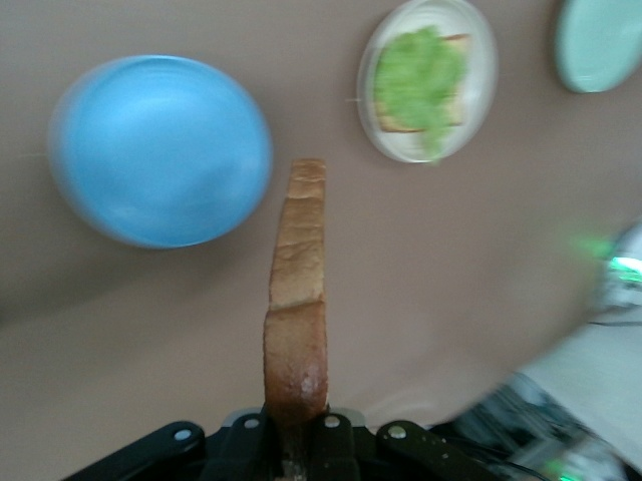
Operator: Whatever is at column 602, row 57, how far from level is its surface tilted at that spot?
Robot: 12°
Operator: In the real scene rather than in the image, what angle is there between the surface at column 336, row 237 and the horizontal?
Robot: 0°
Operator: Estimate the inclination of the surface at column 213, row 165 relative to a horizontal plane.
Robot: 2°
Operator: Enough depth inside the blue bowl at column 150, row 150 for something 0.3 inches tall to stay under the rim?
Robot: yep
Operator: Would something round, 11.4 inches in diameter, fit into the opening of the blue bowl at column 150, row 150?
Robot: nope
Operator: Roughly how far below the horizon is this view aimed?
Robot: 56°
